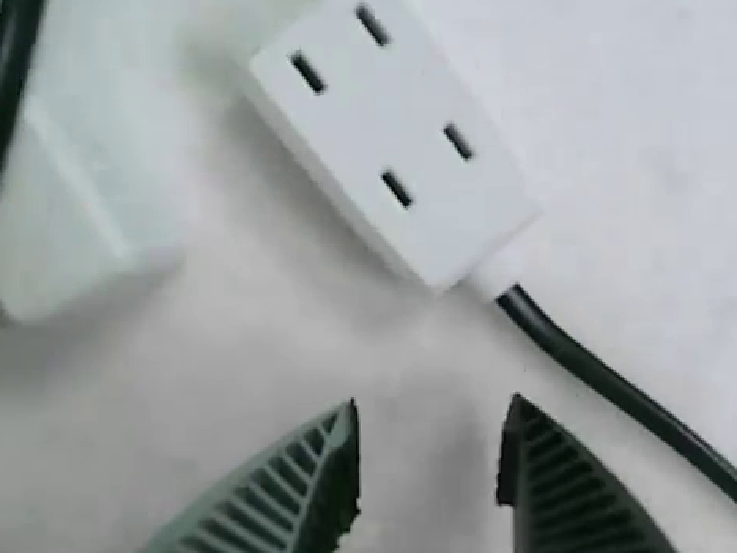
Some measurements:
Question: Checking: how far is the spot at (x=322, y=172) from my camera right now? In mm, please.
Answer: about 114 mm

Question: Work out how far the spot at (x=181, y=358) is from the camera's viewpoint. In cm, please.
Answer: about 13.2 cm

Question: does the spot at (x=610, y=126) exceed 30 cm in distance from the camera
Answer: no

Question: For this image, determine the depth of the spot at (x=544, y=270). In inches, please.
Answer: about 5.3 in

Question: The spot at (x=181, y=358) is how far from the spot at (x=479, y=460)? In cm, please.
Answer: about 5.9 cm

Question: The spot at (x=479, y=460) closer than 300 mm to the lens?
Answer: yes

